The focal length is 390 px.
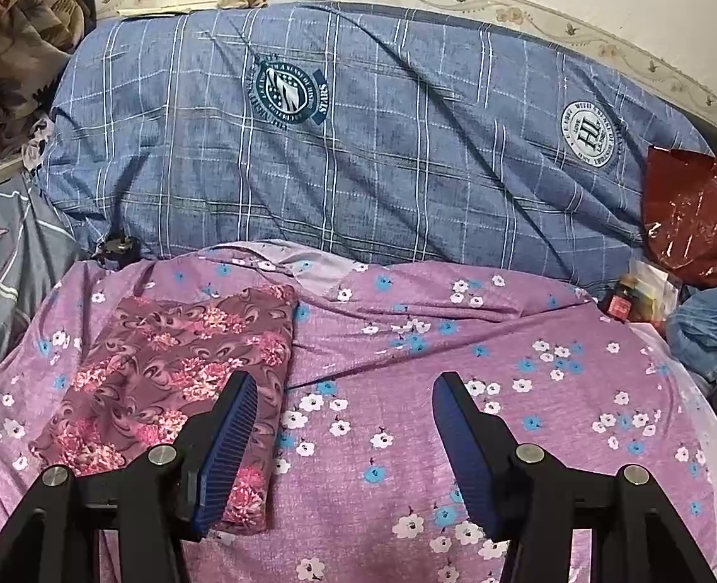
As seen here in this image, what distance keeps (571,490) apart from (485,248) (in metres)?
0.58

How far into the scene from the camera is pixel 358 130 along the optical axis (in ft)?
1.87

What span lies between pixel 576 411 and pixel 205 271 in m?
0.55

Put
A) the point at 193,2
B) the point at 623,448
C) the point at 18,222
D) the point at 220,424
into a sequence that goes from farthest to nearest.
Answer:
the point at 193,2 > the point at 18,222 > the point at 623,448 > the point at 220,424

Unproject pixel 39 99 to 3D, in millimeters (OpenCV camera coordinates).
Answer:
(-685, -408, 540)

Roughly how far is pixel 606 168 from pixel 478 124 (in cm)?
28.3

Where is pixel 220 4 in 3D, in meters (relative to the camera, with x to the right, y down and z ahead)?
(-0.264, -0.558, 0.563)

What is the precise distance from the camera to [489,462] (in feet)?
0.25

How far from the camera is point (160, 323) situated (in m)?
0.43

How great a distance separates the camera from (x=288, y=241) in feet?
1.98

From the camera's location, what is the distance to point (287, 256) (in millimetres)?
582

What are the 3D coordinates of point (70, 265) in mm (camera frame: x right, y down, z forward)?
(-473, -38, 508)

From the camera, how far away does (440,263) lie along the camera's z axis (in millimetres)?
590

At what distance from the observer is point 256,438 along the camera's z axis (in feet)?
0.98

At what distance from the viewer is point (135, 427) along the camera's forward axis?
0.943ft

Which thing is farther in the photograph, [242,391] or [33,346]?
[33,346]

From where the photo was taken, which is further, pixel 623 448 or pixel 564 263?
pixel 564 263

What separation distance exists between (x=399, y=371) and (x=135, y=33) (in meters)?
0.75

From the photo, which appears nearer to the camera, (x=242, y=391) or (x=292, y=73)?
(x=242, y=391)

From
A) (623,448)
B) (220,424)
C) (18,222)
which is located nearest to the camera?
(220,424)

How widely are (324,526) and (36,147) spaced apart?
0.84m

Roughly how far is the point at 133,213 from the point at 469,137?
0.58 metres

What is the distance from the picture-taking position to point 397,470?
0.33 meters
